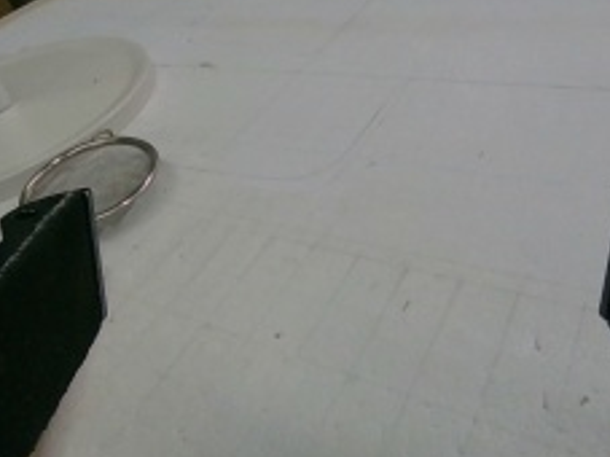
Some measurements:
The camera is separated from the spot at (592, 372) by 167 mm.
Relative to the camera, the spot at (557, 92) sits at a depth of 274 mm.
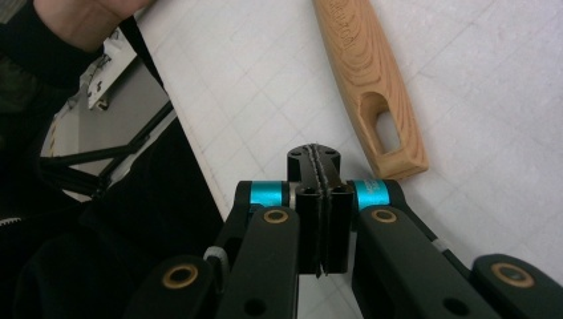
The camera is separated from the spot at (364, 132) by 104 mm.
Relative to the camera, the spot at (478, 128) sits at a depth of 88 mm.
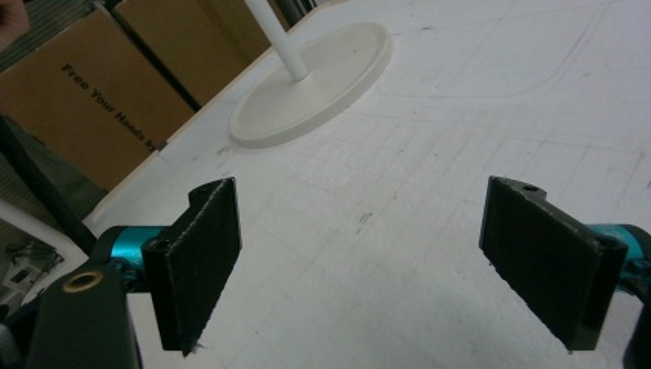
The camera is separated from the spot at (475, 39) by 273 mm.
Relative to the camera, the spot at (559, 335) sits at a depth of 71 mm.
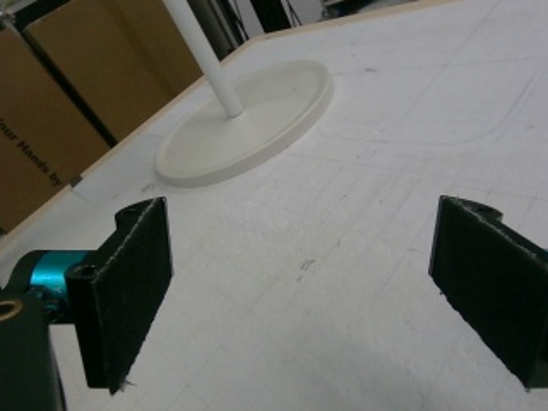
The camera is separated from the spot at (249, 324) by 199 mm.
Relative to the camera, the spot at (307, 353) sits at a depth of 172 mm.
